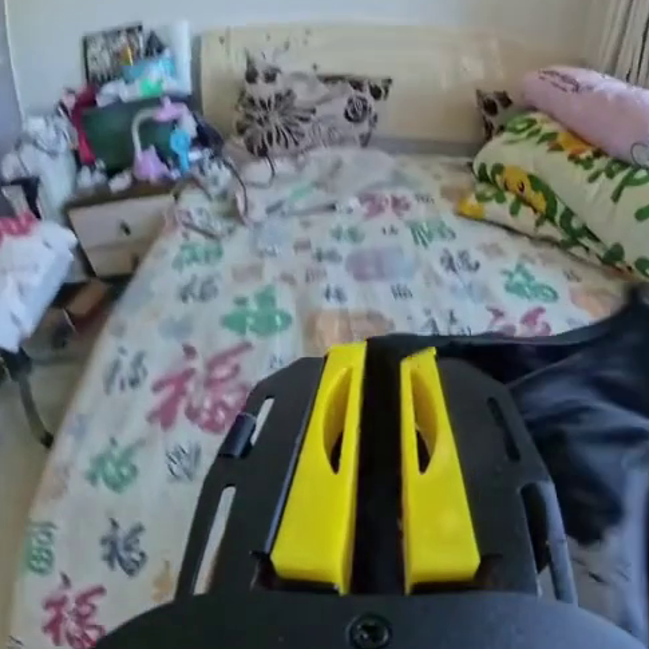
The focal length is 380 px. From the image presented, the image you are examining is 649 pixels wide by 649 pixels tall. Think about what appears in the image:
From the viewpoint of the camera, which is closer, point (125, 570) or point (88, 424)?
point (125, 570)

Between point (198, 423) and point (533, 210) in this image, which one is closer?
point (198, 423)

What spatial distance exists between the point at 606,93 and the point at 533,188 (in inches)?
20.55

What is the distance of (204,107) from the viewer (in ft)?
6.054

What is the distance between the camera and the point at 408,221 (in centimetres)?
134.1

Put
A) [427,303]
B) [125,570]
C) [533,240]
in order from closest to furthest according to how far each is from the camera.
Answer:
[125,570]
[427,303]
[533,240]

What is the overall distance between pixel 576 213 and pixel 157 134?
73.58 inches

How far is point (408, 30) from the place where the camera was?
1.682m

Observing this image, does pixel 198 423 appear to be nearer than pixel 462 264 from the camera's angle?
Yes

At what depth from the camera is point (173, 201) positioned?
1.633 m

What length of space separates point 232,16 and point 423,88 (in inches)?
45.34

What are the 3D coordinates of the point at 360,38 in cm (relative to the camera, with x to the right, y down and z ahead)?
(14.1, -155.2, 170.3)

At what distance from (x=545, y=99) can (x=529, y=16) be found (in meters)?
0.872

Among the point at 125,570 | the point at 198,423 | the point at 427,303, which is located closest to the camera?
the point at 125,570

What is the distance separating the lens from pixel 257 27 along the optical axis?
1668 mm

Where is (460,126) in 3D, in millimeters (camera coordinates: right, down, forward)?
(755, -1160, 1916)

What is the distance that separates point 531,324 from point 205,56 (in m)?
2.063

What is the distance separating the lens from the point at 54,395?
1.297m

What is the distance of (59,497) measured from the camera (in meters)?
0.606

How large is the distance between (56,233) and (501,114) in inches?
84.92

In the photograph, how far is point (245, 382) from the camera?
2.646 ft

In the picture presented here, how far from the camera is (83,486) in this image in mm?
625

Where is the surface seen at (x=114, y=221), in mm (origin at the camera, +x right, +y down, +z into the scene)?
(-1041, -502, 1681)
